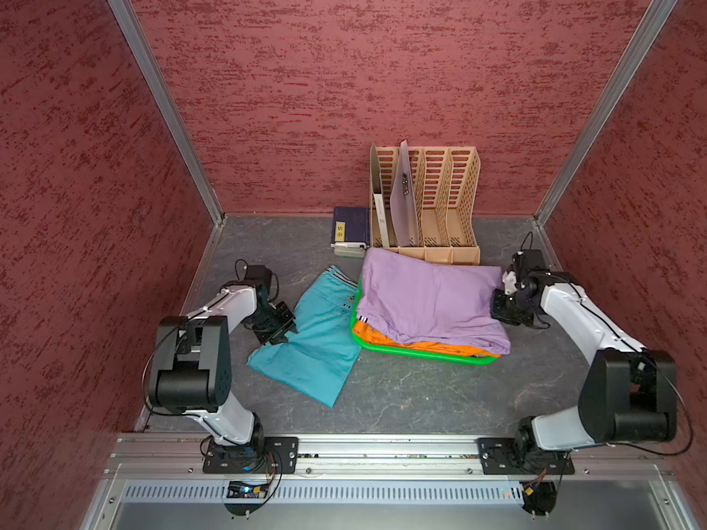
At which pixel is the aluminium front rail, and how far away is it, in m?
(624, 482), 0.773 m
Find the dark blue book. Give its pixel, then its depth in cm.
(353, 222), 121.8 cm
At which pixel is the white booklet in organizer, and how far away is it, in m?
(381, 218), 0.926 m
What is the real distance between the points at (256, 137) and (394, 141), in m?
0.42
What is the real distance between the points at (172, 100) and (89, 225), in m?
0.43
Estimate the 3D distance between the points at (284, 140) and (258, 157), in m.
0.12
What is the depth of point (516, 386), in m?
0.86
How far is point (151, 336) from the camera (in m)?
0.90
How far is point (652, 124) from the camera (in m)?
0.80
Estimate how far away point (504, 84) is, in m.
0.90
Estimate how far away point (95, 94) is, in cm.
69.9
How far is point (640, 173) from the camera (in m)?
0.83
